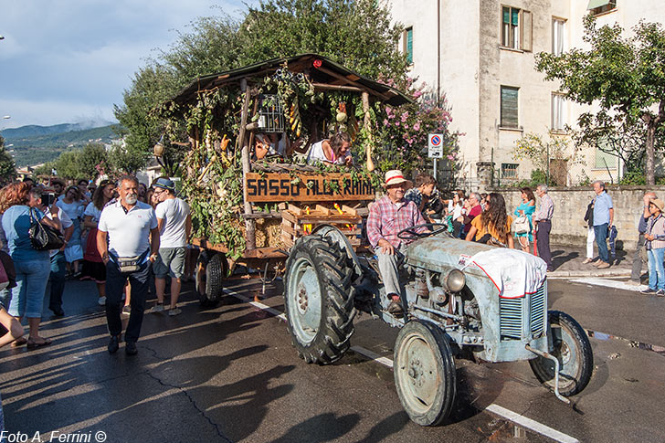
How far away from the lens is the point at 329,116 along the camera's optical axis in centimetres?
915

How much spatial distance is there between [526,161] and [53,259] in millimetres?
18189

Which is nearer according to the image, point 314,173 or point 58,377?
point 58,377

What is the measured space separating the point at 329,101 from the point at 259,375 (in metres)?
5.01

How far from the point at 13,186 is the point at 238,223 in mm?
2672

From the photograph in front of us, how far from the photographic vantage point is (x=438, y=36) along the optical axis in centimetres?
2143

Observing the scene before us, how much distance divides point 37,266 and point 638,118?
14776 mm

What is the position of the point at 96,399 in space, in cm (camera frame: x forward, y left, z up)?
(459, 210, -159)

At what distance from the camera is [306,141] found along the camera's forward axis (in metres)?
9.51

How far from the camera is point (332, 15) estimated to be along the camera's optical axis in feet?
61.2

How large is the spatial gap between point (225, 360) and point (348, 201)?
2807 millimetres

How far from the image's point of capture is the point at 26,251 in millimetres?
6084

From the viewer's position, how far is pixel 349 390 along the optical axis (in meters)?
4.62

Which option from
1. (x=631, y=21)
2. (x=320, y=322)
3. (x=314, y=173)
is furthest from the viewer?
(x=631, y=21)

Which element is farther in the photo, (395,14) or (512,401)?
(395,14)

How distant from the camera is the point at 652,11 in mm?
9693

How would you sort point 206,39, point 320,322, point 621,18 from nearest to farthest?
point 320,322 → point 621,18 → point 206,39

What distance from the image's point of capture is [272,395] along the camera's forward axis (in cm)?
457

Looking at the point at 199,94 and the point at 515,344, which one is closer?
the point at 515,344

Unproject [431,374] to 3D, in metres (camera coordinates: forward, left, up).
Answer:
(3.82, -0.74, -1.14)

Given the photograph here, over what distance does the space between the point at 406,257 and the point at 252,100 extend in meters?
3.73

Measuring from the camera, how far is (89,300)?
884 cm

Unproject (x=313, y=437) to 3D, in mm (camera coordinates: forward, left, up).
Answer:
(3766, 137, -1586)
